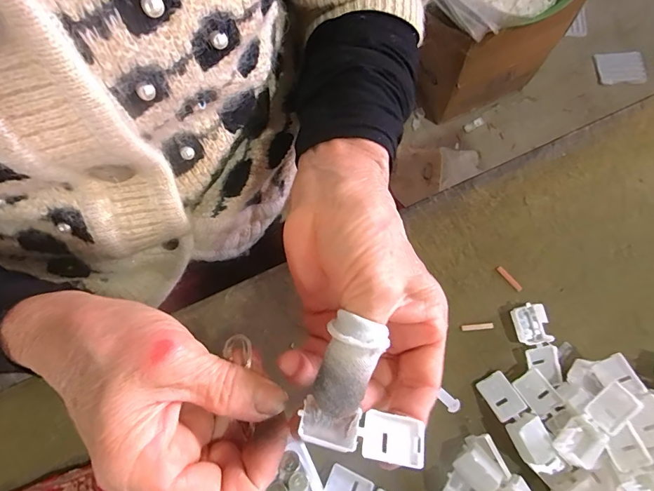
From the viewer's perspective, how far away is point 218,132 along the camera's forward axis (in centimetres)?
22.8

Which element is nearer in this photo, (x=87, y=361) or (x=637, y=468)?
(x=87, y=361)

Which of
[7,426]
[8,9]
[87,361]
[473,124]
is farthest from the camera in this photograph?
[473,124]

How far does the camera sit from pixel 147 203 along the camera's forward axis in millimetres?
218

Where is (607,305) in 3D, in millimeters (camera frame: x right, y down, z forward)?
(195, 42, 273)

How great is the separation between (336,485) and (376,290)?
153 millimetres

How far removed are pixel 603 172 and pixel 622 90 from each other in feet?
3.364

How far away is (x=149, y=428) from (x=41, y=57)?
13.9 centimetres

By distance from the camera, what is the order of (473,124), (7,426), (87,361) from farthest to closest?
(473,124) > (7,426) > (87,361)

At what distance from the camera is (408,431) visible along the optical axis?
174mm

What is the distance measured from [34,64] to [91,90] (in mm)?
17

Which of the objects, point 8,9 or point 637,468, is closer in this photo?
point 8,9

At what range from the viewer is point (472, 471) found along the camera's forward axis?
241mm

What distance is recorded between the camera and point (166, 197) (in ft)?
0.712

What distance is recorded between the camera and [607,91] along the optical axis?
1.057 meters

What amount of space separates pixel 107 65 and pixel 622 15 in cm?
145.9

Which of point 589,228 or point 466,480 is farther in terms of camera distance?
point 589,228

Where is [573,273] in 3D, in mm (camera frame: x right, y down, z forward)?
(174, 20, 276)

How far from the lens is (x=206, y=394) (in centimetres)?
16.9

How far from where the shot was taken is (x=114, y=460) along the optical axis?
145mm

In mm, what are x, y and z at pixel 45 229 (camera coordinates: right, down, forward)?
(-160, -9, 222)

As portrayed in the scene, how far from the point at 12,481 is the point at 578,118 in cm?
126.5

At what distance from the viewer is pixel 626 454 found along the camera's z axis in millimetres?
234
